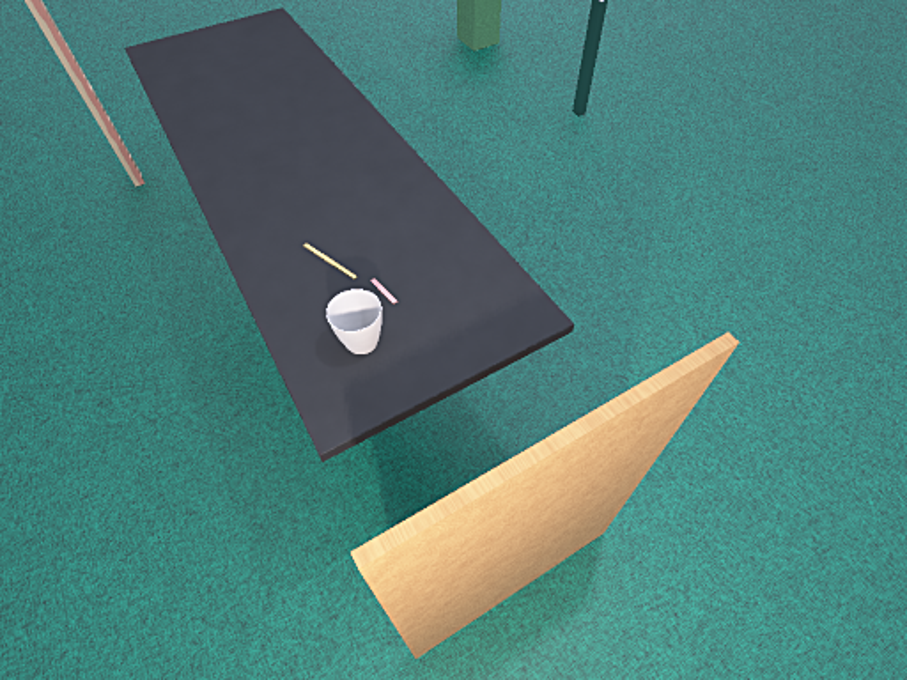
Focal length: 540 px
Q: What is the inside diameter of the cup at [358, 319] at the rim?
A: 10 centimetres.
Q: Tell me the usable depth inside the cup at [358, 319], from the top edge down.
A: 10 centimetres.
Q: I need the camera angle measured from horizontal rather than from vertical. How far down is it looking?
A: 54 degrees.
